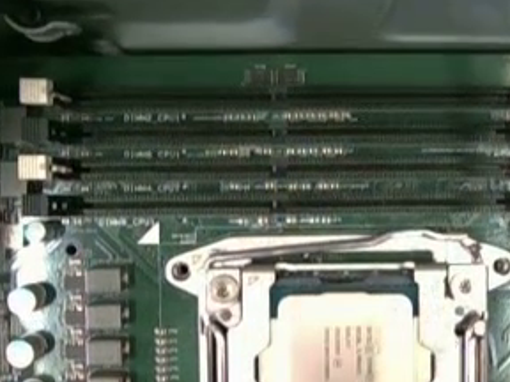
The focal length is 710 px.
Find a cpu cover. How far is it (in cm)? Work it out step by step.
Pixel: (342, 264)
Endpoints: (200, 365), (490, 357)
Apparent size = sqrt((490 - 200)**2 + (365 - 357)**2) = 290 px
True size ~ 8.3 cm
Distance from the camera = focal length * true size / apparent size = 710 * 8.3 / 290 = 20.3 cm
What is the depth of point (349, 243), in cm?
20.3
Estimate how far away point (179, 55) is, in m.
0.20
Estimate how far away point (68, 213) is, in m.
0.20
